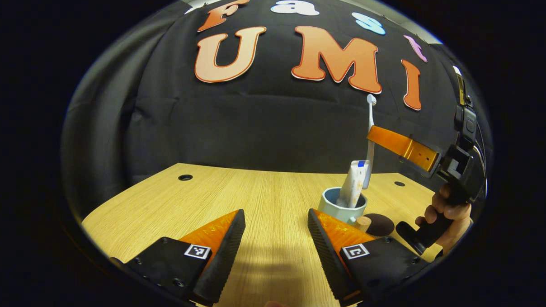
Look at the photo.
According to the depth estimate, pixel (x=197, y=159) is 59.6cm from the camera.
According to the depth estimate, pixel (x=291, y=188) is 45.9cm from the camera.
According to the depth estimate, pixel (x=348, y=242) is 7.5cm from the camera.
